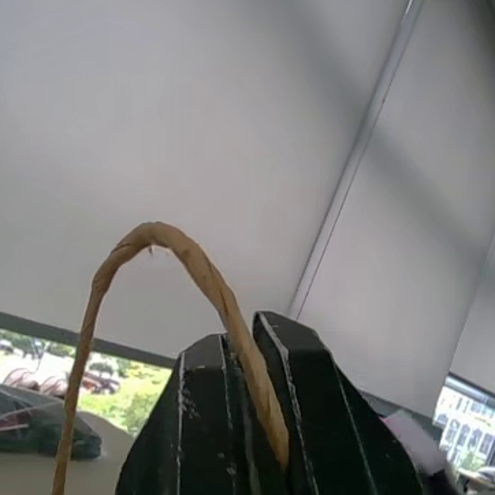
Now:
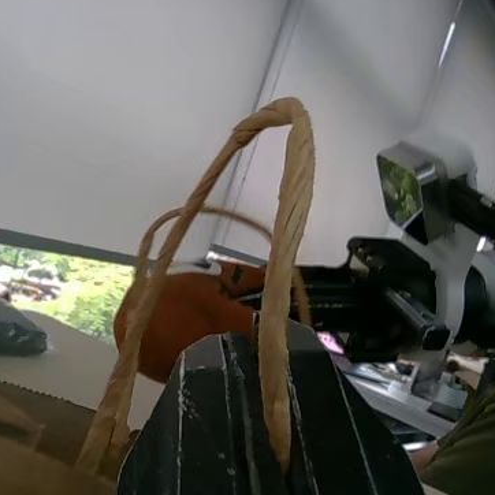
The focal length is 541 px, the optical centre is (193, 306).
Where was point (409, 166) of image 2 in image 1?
moved
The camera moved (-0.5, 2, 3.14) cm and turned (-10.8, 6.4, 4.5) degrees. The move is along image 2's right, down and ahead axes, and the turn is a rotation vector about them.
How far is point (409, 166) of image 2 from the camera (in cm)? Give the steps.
Match in image 1: it moved, so can't triangulate
Depth by eye ≈ 25.6 cm
